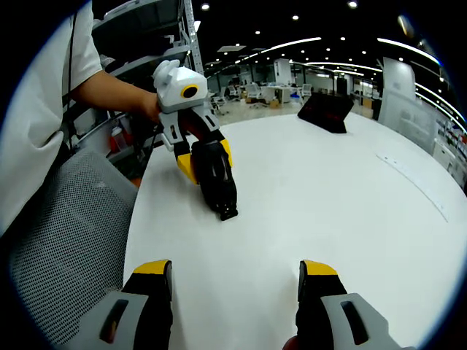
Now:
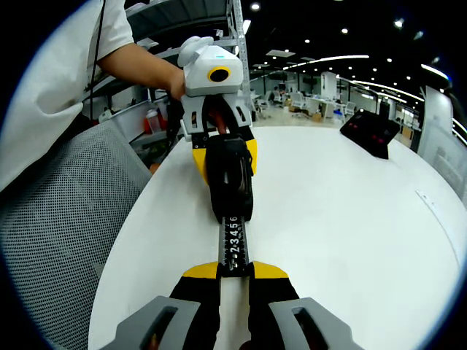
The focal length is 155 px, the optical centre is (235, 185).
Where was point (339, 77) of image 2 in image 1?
[293, 62]
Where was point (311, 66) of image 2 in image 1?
[263, 56]
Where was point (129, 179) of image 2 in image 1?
[118, 196]
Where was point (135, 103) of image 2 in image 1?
[98, 124]
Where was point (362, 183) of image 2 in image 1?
[323, 157]
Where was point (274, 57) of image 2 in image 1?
[226, 53]
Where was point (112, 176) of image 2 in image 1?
[103, 197]
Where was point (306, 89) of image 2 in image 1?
[260, 78]
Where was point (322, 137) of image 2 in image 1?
[282, 125]
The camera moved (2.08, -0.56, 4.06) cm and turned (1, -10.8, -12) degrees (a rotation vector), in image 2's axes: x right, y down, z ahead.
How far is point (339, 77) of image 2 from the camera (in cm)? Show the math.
Match in image 1: (293, 62)
Lens distortion: too large to triangulate
Depth by eye ≈ 364.7 cm
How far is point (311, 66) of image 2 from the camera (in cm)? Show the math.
Match in image 1: (263, 56)
Lens distortion: too large to triangulate
Depth by eye ≈ 404.0 cm
